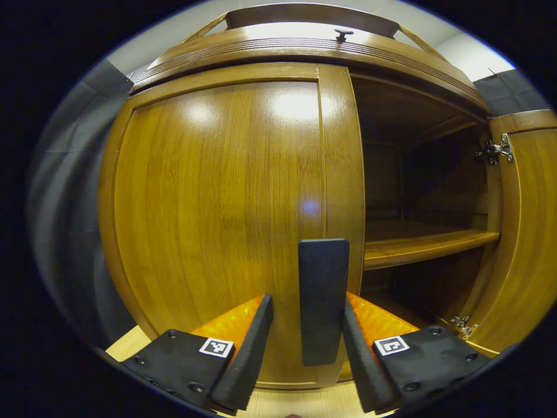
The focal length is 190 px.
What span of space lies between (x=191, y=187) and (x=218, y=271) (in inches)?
3.26

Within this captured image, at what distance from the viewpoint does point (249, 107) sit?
13.8 centimetres

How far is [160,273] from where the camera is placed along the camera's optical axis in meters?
0.145

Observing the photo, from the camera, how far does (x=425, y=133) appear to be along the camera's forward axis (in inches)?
10.52

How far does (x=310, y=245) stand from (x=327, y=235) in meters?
0.034

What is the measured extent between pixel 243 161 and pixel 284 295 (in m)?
0.128

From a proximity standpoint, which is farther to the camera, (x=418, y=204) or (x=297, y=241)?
(x=418, y=204)

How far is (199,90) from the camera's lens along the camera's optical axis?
138mm

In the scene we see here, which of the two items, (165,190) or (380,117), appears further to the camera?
(380,117)

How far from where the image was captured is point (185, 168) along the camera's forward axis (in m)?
0.143

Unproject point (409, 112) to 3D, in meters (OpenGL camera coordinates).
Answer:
(0.199, 0.176, -0.199)

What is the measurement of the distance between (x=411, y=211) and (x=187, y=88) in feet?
1.853

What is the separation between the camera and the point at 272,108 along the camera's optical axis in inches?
5.40

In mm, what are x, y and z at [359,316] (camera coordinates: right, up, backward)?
(48, -77, -89)

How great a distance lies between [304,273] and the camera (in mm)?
111

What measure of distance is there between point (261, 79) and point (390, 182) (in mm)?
470

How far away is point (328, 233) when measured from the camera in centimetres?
13.9

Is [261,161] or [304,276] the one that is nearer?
[304,276]

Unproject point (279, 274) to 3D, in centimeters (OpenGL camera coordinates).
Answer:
(0.0, -6.0, -14.1)

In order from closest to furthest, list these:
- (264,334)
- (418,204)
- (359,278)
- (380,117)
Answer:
1. (264,334)
2. (359,278)
3. (380,117)
4. (418,204)

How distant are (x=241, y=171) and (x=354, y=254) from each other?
118 millimetres

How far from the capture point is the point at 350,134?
0.136 m

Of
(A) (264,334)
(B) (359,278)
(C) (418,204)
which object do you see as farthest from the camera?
(C) (418,204)
